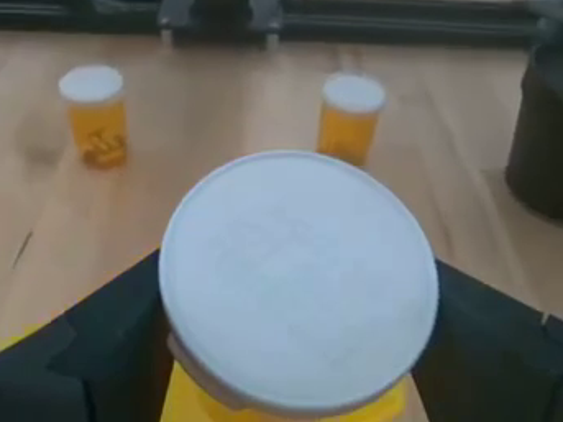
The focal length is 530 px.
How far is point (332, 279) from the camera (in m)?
0.088
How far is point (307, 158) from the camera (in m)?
0.101
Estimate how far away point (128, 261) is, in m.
0.353
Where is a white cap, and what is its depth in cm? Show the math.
Pixel: (297, 275)
Edges: (199, 182), (397, 380)
Span in the image = √((397 − 199)² + (380 − 182)²) = 280 px
Real span ≈ 4.6 cm
Depth = focal length × real span / span in the image = 530 × 4.6 / 280 = 8.7 cm
